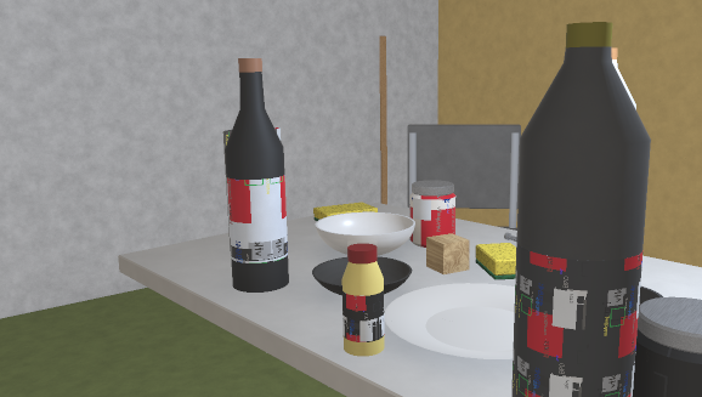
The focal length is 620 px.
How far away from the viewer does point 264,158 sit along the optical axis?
79.1 centimetres

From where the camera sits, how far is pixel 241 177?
79.4cm

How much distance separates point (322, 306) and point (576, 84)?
17.83 inches

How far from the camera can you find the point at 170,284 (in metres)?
0.878

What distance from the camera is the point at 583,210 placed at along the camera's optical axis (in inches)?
15.89

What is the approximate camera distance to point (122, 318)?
9.096 ft

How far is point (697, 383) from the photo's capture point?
1.419 ft

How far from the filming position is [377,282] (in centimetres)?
61.8

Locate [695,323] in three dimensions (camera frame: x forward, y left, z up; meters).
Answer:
(0.449, -0.253, -0.092)

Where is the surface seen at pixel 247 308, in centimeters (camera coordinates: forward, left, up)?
(76.5, 12.7, -13.5)

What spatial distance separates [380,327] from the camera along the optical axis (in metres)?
0.631

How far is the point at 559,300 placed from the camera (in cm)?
42.1

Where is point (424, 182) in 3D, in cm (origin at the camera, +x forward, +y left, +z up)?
(103.2, -12.2, 2.6)
